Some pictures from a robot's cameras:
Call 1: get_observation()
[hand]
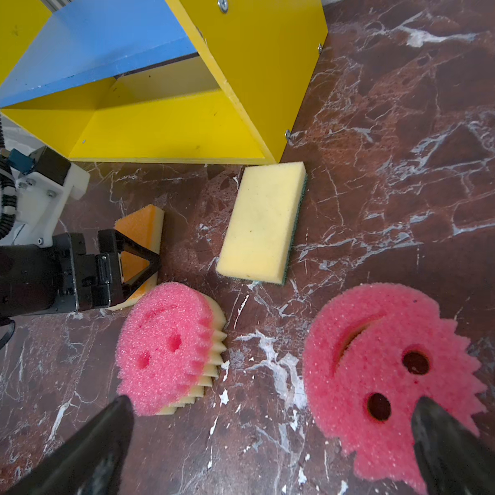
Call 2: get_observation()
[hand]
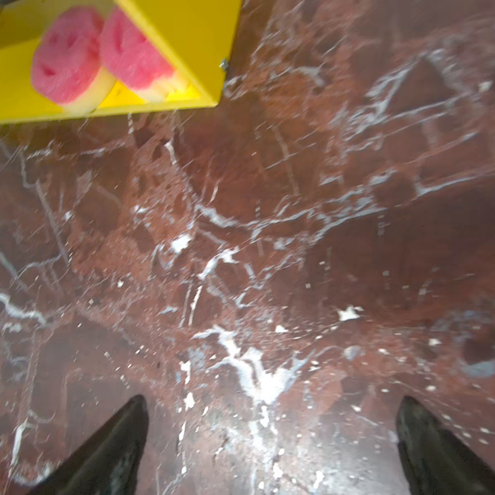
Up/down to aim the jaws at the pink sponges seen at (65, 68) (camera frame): up
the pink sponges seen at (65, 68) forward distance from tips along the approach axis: 282 mm
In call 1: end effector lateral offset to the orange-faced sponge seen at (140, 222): left: 160 mm
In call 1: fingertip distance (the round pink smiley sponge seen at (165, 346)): 175 mm
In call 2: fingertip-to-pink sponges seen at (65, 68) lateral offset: left: 209 mm
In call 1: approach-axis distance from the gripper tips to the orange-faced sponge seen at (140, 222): 271 mm
